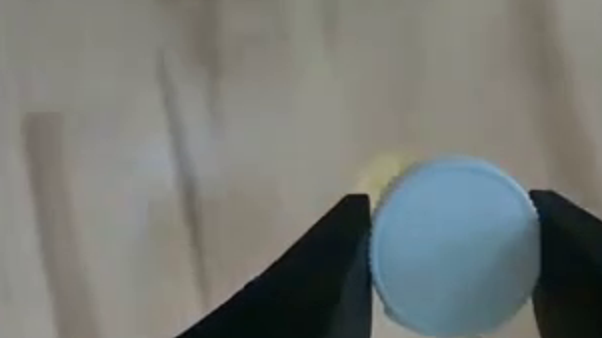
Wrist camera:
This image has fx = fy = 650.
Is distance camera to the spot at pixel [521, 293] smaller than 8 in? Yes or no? Yes
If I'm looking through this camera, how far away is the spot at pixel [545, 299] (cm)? 9.9
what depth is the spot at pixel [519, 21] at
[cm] 20.5
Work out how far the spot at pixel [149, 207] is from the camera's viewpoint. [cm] 20.9
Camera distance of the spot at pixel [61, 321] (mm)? 210
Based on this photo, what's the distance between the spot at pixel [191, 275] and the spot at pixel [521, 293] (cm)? 13.3
